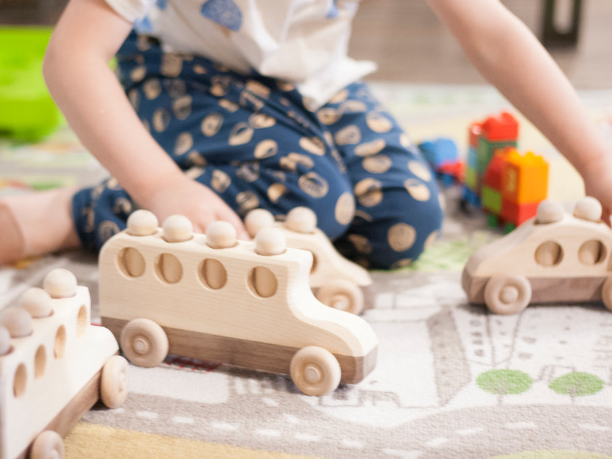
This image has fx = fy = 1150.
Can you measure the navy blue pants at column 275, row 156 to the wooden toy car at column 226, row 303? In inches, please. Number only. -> 9.3
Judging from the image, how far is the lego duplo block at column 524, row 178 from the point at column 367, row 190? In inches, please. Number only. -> 5.8
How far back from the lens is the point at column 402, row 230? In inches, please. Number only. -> 40.6
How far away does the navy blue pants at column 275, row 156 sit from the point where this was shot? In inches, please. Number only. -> 40.7
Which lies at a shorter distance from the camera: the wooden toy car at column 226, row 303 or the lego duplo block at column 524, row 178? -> wooden toy car
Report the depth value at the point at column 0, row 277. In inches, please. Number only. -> 39.8
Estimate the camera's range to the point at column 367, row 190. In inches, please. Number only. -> 41.5
